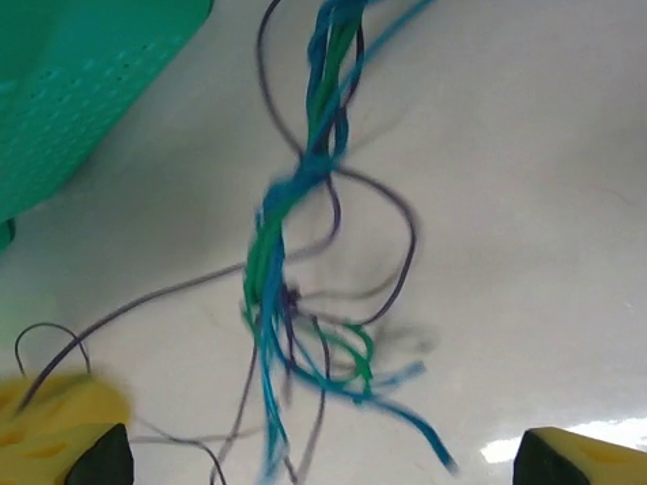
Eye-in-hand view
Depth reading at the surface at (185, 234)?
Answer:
The range from the camera to the surface at (185, 234) is 25.6 centimeters.
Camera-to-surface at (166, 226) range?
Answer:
Seen from the camera, the surface at (166, 226) lies at a depth of 26.3 centimeters.
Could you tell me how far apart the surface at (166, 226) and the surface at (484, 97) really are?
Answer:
Going straight from the surface at (166, 226) to the surface at (484, 97) covers 16.8 centimeters.
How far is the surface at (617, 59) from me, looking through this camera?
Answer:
The picture puts the surface at (617, 59) at a depth of 13.1 centimeters.
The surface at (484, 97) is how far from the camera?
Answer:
Measured from the camera, the surface at (484, 97) is 15.3 centimeters away.
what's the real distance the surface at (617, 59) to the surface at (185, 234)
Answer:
The direct distance between the surface at (617, 59) and the surface at (185, 234) works out to 19.0 centimeters.
